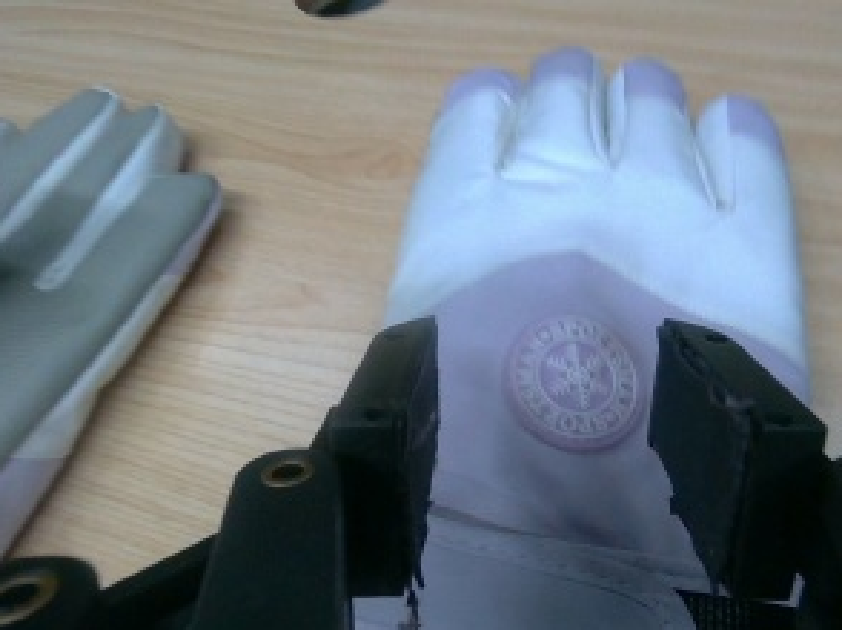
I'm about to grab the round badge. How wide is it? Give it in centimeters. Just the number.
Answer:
2.8
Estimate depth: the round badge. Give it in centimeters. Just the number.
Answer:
13.4
